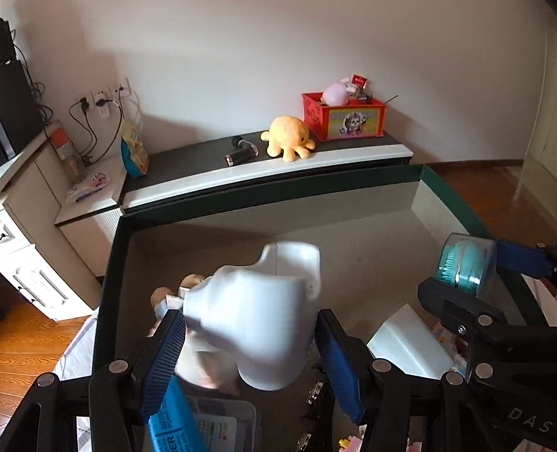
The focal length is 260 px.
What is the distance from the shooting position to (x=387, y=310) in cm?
17.3

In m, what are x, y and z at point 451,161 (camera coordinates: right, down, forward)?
(1.301, -0.499, 1.621)

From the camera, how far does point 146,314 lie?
0.537ft

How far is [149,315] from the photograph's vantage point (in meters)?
0.17

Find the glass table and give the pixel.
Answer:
[360, 237]

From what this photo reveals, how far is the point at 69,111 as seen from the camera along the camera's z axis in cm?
76.7

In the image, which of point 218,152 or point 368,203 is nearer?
point 368,203

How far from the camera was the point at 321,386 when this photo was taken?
128 millimetres

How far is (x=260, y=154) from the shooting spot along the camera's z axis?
957mm

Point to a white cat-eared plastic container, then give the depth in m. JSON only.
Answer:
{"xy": [257, 314], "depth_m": 0.090}

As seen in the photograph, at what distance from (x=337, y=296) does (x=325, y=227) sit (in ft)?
0.23

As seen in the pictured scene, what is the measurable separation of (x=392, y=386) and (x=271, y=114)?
118.2cm

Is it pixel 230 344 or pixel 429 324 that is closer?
pixel 230 344

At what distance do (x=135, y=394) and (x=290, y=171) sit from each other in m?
0.87

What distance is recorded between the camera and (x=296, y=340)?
9.2 centimetres

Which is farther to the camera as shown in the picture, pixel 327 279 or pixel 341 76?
pixel 341 76

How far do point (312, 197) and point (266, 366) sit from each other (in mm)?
148

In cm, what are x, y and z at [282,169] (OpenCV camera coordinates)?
(1.7, -19.3, 88.4)

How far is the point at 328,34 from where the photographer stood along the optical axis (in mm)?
921

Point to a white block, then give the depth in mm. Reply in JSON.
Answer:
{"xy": [409, 342], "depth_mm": 118}

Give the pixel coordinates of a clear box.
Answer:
(219,435)
